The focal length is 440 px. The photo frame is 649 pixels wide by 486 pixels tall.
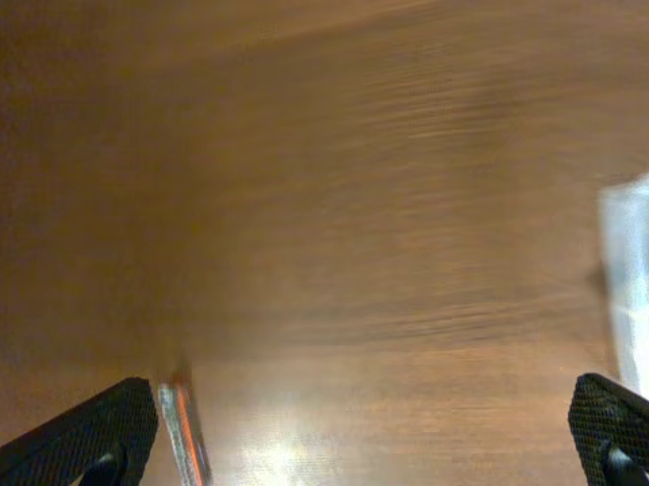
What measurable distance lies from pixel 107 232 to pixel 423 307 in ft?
1.03

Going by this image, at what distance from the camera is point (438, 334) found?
0.37 meters

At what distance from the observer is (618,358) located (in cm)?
32.6

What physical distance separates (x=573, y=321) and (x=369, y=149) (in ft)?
0.71

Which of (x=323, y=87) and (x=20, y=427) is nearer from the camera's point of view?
(x=323, y=87)

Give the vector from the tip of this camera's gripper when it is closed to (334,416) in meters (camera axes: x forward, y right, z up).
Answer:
(0.310, 0.002, -0.126)

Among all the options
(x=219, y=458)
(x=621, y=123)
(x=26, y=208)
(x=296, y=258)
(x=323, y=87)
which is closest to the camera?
(x=621, y=123)

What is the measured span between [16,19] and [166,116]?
18.2 centimetres

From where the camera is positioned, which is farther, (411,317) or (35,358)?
(35,358)

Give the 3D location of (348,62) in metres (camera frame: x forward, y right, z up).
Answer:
(0.359, 0.020, 0.148)

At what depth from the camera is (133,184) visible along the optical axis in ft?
1.43

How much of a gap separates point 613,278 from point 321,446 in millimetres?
295

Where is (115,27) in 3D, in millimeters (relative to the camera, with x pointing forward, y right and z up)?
(417, -189, 197)

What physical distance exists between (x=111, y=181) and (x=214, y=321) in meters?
0.17

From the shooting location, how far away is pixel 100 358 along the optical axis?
0.47 metres

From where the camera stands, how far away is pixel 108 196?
445mm

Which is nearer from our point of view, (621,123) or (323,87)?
(621,123)

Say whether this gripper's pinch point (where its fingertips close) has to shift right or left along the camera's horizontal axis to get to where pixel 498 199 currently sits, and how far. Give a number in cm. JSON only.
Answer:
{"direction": "right", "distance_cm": 13.0}

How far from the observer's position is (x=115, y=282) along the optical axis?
456 millimetres

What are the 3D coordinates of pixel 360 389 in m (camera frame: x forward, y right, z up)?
(0.394, 0.033, -0.132)

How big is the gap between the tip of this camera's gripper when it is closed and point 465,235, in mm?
279

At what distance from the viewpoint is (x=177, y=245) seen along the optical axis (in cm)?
42.9

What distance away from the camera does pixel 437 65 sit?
0.34 metres

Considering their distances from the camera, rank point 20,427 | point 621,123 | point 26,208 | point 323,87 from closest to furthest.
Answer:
1. point 621,123
2. point 323,87
3. point 26,208
4. point 20,427

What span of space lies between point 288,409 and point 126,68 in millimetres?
351

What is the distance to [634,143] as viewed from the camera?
0.998 ft

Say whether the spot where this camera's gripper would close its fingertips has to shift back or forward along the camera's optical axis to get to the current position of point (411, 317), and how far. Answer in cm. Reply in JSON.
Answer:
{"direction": "forward", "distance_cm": 27.7}
